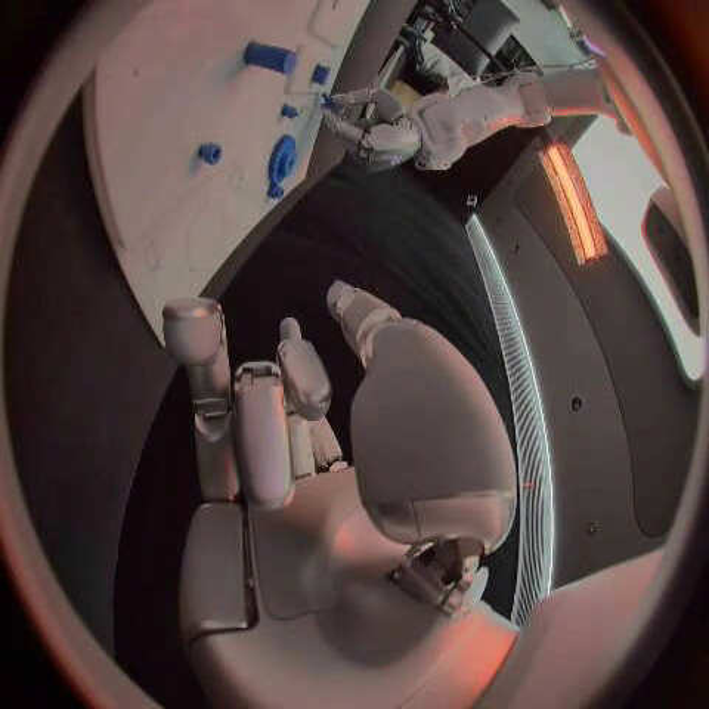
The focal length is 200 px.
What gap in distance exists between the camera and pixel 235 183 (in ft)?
0.545

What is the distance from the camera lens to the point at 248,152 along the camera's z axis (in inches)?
6.18

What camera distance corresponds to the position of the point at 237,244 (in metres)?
0.237

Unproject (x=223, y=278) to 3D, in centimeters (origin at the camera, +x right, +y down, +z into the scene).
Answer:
(-19.2, -9.0, 25.7)

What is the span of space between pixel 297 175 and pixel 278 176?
0.125 metres

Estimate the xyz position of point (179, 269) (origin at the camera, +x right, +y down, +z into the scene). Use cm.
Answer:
(-16.1, -6.3, 13.9)

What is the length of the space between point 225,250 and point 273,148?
0.419ft

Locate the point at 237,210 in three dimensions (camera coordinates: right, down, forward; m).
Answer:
(-0.140, -0.140, 0.197)

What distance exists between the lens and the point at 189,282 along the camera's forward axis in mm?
165

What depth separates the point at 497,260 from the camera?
209.1 centimetres

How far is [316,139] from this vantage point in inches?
13.08

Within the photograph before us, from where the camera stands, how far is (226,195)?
162 mm

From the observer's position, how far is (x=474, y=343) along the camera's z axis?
141.3 cm

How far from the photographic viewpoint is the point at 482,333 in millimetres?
1571
